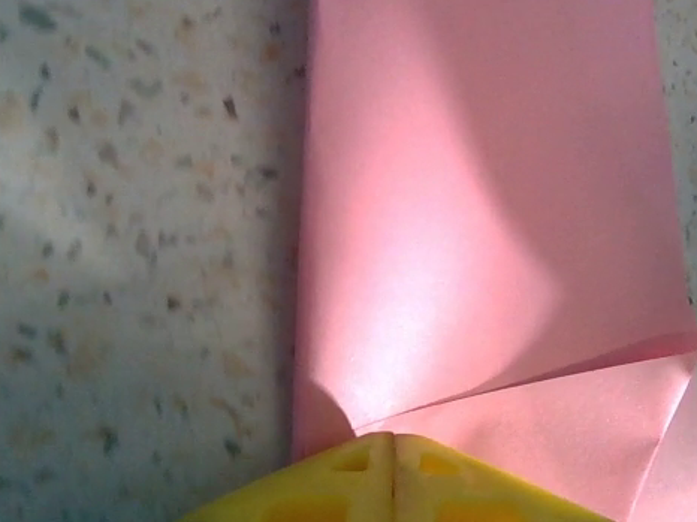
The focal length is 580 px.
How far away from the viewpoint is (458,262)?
10.7cm

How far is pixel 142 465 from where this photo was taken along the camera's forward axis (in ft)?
0.274

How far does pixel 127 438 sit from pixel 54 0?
2.55 inches

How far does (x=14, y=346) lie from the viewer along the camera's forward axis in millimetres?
80

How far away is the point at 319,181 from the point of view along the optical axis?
0.097 metres

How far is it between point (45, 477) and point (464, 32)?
103mm

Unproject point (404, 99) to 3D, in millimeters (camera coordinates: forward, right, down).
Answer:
(106, 10, -29)

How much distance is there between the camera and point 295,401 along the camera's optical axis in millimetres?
92

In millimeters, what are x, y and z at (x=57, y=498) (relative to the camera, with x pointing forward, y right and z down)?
(79, -38, 31)

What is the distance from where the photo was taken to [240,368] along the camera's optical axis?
9.0 cm

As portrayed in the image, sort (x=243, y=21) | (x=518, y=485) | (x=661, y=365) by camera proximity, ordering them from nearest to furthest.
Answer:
(x=518, y=485), (x=243, y=21), (x=661, y=365)

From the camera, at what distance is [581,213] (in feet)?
0.398

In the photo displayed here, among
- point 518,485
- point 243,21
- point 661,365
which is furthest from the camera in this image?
point 661,365

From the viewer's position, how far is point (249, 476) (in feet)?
0.291

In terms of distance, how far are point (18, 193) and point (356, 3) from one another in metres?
0.063

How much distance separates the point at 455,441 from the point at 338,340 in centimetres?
2.9

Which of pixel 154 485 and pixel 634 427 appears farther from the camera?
pixel 634 427

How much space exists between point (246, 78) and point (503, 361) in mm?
68

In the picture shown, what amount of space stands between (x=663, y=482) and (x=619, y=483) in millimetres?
14

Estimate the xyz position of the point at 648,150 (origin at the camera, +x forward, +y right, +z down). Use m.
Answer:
(0.132, 0.071, -0.026)

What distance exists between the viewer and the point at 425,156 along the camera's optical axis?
106 mm

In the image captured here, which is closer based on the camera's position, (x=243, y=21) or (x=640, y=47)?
(x=243, y=21)

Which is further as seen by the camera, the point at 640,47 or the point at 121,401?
the point at 640,47
